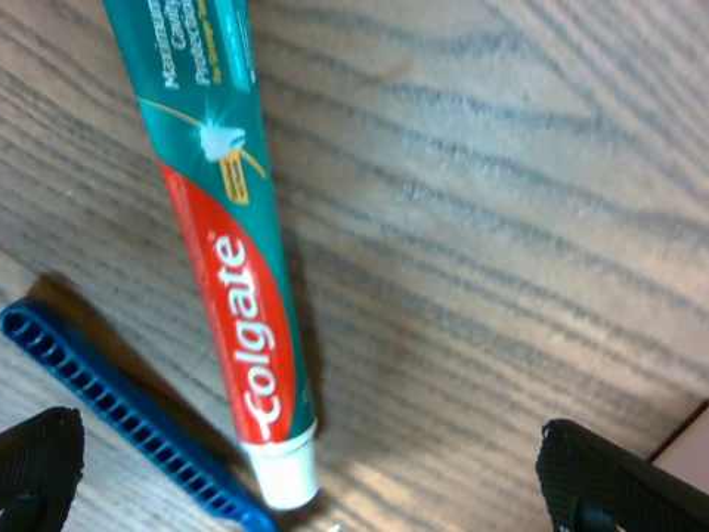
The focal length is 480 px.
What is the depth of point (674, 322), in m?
0.14
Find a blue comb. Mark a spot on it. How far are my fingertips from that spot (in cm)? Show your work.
Where the fingertips would meet: pixel (304, 437), depth ≈ 9.5 cm
Blue comb: pixel (33, 325), depth ≈ 12.1 cm
Forward = object depth - fingertip depth = 12.1 - 9.5 = 2.6 cm
Right of the fingertips ≈ -6.9 cm
Down from the fingertips ≈ -1.9 cm
Total distance = √(forward² + right² + down²) = √(2.6² + (-6.9)² + (-1.9)²) = 7.6 cm
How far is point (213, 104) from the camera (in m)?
0.10
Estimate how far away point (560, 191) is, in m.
0.13
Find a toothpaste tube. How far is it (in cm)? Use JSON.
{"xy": [183, 37], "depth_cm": 9.3}
